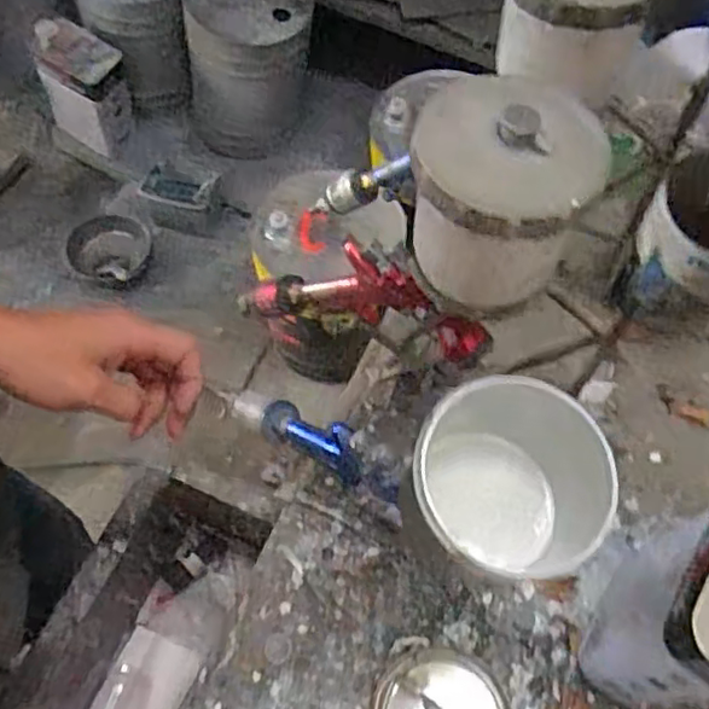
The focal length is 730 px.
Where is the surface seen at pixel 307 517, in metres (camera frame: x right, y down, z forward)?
(-0.037, 0.130, 0.580)

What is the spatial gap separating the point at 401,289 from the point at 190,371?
17.5 cm

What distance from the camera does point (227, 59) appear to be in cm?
156.4

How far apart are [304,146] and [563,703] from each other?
142.1 cm

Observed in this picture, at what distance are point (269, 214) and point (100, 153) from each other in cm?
68.7

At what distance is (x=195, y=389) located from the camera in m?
0.455

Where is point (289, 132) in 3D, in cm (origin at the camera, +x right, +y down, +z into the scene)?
(-15.1, -51.5, 171.4)

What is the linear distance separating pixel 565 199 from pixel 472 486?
17.2 centimetres

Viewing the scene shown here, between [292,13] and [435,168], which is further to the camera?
[292,13]

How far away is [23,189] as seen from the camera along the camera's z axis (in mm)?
1756

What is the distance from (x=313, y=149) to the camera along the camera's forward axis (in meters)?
1.703

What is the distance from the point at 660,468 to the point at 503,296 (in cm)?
28.7

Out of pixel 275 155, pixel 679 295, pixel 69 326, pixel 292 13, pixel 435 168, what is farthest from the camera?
pixel 275 155

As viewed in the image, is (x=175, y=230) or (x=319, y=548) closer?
(x=319, y=548)

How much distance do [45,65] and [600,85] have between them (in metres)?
1.452

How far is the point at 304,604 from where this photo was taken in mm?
549

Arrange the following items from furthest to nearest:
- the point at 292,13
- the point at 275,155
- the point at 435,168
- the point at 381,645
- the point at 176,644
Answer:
the point at 275,155 → the point at 292,13 → the point at 176,644 → the point at 381,645 → the point at 435,168

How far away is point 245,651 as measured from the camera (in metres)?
0.531

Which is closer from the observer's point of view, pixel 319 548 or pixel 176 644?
pixel 319 548

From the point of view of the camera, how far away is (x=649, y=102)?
50.7cm

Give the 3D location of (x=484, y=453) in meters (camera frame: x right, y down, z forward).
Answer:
(0.077, 0.059, 0.429)

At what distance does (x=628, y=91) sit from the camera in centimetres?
49.5

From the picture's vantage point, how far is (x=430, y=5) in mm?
1630
